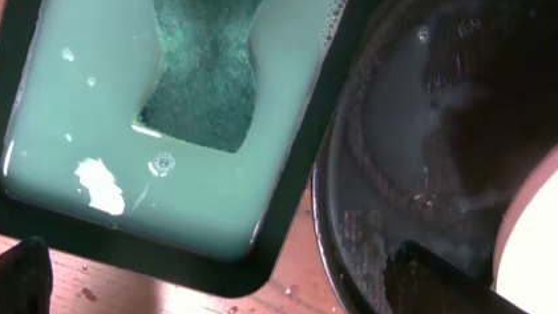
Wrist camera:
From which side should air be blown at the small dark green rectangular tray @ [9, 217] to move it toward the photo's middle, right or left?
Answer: left
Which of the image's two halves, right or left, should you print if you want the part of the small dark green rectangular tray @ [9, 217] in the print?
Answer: left
